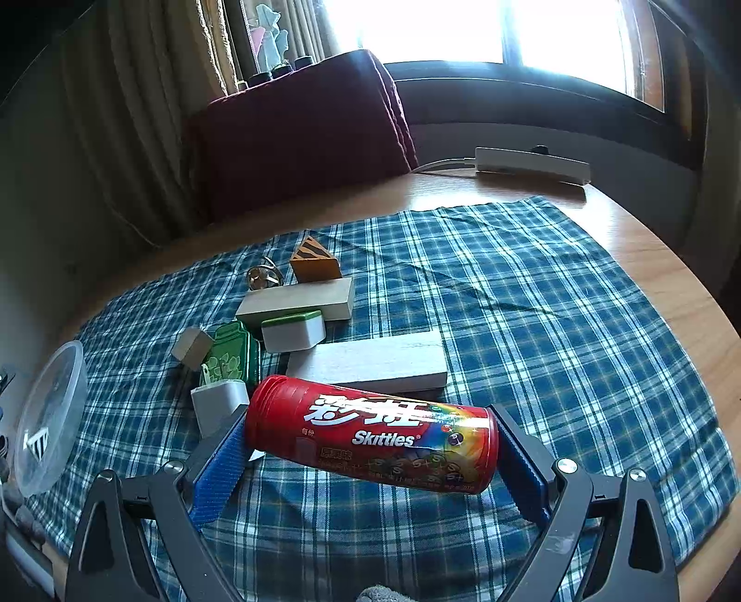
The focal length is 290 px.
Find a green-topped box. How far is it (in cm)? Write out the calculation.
Location: (293, 331)
Edges: (290, 315), (297, 351)
Span in pixels = √((297 − 290)² + (351 − 315)²) = 37 px
Actual span ≈ 2.1 cm
Depth = focal length × actual span / span in pixels = 290 × 2.1 / 37 = 16.5 cm
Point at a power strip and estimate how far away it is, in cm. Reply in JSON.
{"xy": [528, 165], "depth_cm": 33.3}
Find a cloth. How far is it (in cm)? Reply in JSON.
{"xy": [533, 301], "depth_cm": 18.2}
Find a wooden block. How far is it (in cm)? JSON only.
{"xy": [296, 301], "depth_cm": 19.9}
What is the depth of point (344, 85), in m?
0.339
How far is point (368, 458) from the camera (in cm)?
8.5
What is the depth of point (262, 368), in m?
0.184
